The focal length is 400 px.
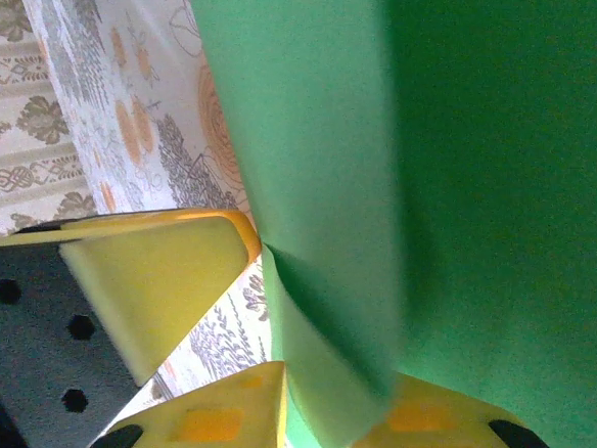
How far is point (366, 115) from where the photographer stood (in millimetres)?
73

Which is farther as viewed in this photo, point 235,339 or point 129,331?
point 235,339

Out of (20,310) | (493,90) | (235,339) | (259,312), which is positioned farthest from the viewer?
(235,339)

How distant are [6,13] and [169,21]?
581mm

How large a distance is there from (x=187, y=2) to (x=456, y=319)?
4.61 inches

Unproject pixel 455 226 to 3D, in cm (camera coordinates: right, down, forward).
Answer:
(2.7, 0.0, 6.7)

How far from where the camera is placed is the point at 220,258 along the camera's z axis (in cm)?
10.0

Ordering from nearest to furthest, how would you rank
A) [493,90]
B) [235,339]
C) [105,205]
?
[493,90], [235,339], [105,205]

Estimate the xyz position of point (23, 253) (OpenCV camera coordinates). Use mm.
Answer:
(-55, 6, 80)

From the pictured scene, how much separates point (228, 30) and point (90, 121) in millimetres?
307

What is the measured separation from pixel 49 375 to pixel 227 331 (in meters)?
0.124

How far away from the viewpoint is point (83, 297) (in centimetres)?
8.1

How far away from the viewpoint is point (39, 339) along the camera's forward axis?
0.084 meters

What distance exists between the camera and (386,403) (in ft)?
0.227

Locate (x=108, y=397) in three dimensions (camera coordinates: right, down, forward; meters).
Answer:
(-0.040, 0.037, 0.085)

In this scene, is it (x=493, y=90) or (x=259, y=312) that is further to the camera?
(x=259, y=312)

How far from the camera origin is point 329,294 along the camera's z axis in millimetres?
93

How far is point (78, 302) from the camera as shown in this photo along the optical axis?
0.268 ft

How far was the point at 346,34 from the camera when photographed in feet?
0.230

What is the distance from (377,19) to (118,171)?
0.300 m

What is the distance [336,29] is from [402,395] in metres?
0.067

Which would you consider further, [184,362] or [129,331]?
[184,362]

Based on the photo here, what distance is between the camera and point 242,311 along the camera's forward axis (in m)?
0.174
